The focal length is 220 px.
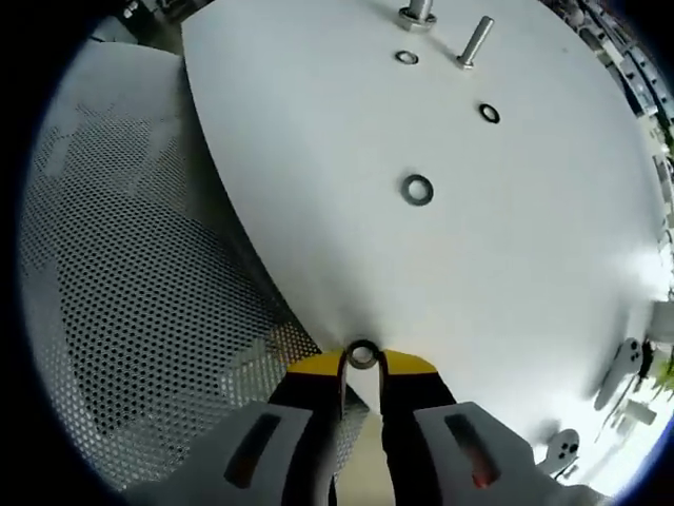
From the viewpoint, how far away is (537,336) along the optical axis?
125 millimetres

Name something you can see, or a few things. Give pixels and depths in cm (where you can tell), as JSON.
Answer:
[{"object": "mesh chair", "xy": [138, 275]}, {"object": "small dark washer", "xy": [363, 355], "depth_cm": 12.2}, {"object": "bare threaded stud", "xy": [476, 39]}, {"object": "white round table", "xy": [527, 242], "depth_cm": 12.4}]

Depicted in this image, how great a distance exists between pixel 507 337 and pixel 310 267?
144mm

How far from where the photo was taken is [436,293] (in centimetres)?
12.3

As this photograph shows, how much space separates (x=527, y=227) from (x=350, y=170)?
129 mm

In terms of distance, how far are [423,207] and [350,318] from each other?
0.077 m

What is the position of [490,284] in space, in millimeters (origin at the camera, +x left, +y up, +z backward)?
(-87, -20, -124)

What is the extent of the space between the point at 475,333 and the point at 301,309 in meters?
0.111

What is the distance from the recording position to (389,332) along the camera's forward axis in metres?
0.123

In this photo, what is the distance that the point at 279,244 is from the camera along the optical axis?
12.3 centimetres

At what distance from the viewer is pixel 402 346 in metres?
0.123

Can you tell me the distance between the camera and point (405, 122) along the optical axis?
0.405ft

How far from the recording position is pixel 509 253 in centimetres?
12.4

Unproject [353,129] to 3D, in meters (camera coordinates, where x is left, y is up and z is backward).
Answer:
(0.001, 0.077, -0.123)

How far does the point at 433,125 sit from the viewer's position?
0.124 metres
